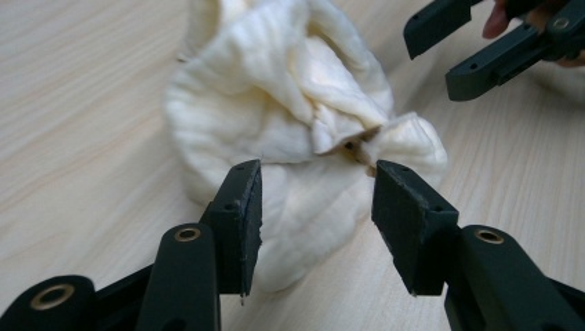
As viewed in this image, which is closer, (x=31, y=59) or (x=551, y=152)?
(x=31, y=59)

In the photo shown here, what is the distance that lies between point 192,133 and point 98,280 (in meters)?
0.074

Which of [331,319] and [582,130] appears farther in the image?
[582,130]

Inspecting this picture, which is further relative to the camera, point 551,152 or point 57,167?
point 551,152

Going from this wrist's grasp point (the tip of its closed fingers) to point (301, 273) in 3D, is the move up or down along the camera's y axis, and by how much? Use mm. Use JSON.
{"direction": "down", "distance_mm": 43}

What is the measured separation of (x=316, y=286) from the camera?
5.43 inches

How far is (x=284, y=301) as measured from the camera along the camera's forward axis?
5.21 inches

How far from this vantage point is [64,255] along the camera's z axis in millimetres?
128

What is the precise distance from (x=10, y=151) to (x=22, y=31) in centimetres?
9.6

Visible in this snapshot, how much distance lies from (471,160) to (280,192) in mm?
131

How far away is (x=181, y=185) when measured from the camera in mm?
153

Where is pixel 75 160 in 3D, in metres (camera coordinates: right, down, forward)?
(-0.111, -0.003, 0.151)

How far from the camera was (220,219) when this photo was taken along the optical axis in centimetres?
7.3

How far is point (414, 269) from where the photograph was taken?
6.8cm

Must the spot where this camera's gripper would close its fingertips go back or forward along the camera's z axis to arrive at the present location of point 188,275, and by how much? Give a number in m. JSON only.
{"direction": "back", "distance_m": 0.055}

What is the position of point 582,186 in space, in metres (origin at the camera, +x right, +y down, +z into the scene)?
(0.190, 0.014, 0.195)

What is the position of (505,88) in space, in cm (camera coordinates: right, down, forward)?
(17.0, -6.2, 23.8)

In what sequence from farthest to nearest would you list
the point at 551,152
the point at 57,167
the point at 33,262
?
the point at 551,152, the point at 57,167, the point at 33,262

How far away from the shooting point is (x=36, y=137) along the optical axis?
15.5cm

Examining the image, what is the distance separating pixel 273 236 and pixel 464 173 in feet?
0.426

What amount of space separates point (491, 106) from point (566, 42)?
0.286ft

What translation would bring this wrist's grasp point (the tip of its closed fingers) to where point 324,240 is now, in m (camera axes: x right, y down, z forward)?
(0.006, 0.029, 0.033)

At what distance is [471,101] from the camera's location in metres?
0.223

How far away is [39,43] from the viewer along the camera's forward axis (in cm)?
18.9

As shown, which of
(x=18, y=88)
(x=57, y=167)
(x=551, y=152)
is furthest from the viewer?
(x=551, y=152)

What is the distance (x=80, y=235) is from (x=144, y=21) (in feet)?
0.520

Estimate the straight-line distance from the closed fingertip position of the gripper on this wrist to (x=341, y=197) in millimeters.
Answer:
46
